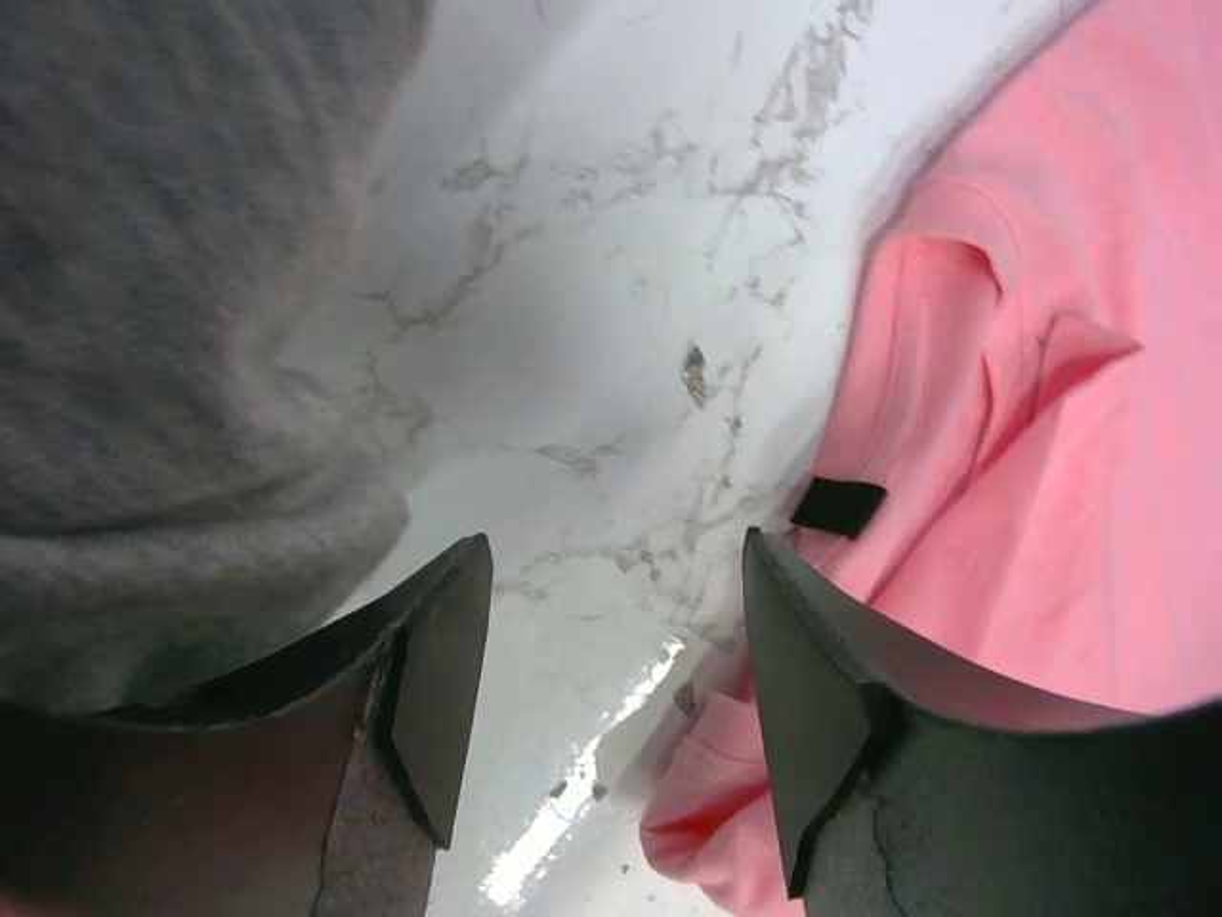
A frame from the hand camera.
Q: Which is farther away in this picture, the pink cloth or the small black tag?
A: The pink cloth
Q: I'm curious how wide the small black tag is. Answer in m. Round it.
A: Approximately 0.02 meters
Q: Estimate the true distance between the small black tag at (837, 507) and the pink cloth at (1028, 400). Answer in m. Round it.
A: Approximately 0.09 meters
